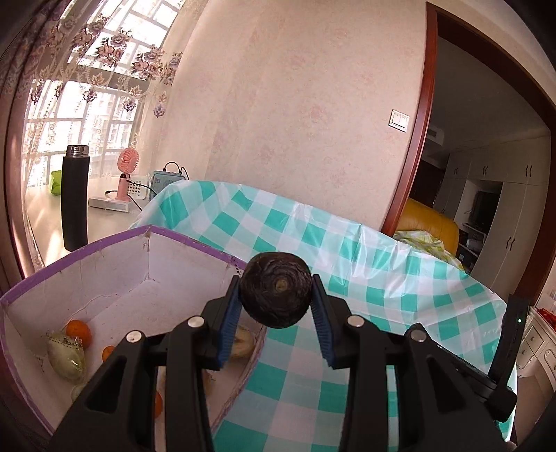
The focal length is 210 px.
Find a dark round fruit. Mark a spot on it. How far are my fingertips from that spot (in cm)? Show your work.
Where the fingertips would meet: at (276, 284), depth ≈ 13.1 cm
Dark round fruit: at (277, 281), depth ≈ 10.8 cm
Forward = object depth − fingertip depth = 10.8 − 13.1 = -2.3 cm
Right of the fingertips ≈ 0.0 cm
Down from the fingertips ≈ -0.8 cm
Distance = √(forward² + right² + down²) = √((-2.3)² + 0.0² + (-0.8)²) = 2.4 cm
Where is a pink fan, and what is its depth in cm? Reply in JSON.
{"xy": [128, 160], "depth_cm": 58.0}
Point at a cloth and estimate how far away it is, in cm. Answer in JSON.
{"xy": [290, 405], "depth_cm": 21.6}
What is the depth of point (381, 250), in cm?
58.2
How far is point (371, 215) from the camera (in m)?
0.918
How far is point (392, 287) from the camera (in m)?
0.545
